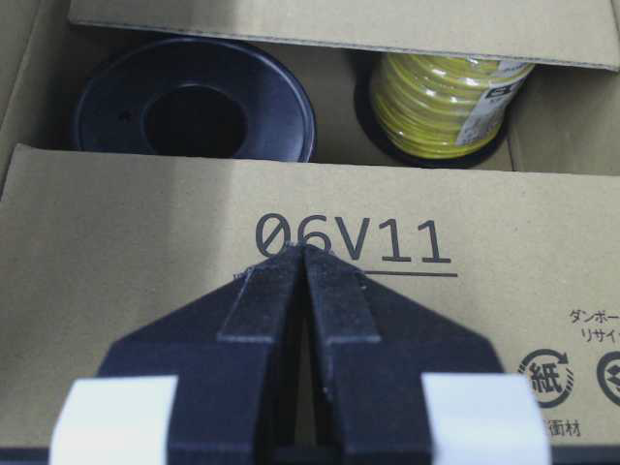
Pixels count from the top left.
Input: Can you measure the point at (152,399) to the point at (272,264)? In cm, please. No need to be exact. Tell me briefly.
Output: Close to 6 cm.
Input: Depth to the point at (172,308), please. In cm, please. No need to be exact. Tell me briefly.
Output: The depth is 17 cm.
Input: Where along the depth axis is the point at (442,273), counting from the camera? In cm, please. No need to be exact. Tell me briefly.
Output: Approximately 18 cm.
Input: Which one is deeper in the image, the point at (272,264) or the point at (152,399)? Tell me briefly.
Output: The point at (272,264) is deeper.
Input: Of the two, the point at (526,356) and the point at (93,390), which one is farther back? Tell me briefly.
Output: That would be the point at (526,356).
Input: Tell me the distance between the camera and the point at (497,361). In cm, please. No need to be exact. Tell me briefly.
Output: About 9 cm.
